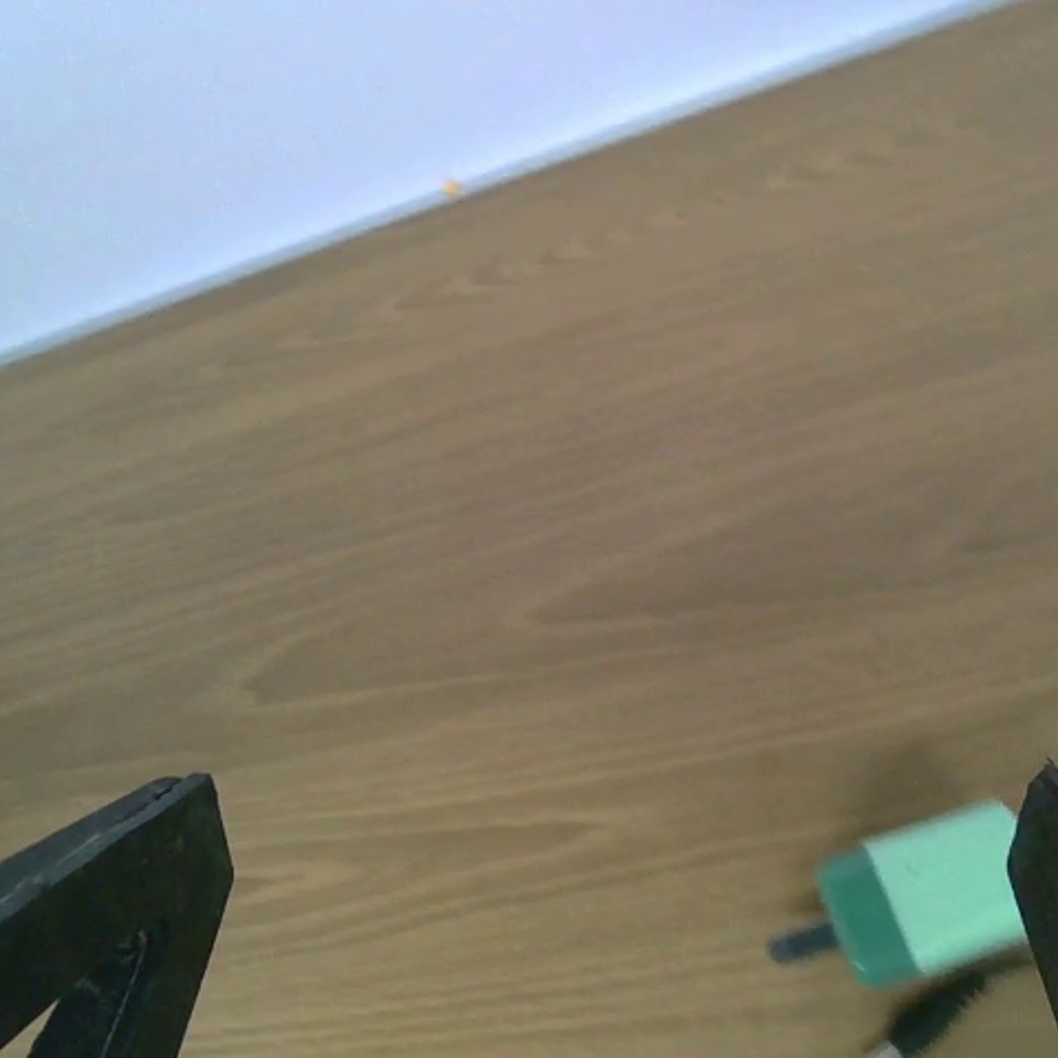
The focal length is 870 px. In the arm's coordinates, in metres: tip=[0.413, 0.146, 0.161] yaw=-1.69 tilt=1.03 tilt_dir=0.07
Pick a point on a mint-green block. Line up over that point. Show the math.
Mint-green block: pixel (920, 904)
Going straight down, the gripper lands at: (787, 941)
Offset right in the image ≈ 0.030 m
Offset up in the image ≈ 0.005 m
Image right, in the arm's axes = (cos(yaw), sin(yaw)) = (cos(-1.69), sin(-1.69)) = (-0.119, -0.993)
Image up, in the arm's axes = (-sin(yaw), cos(yaw)) = (0.993, -0.119)
Move = offset right * image right + offset up * image up = 0.030 * (-0.119, -0.993) + 0.005 * (0.993, -0.119) = (0.001, -0.030) m
Target = tip + move = (0.413, 0.146) + (0.001, -0.030) = (0.414, 0.116) m
Length of the move = sqrt(0.001^2 + (-0.030)^2) = 0.030 m
Lined up to begin with (within 0.02 m)? 0.030 >= 0.02, so no
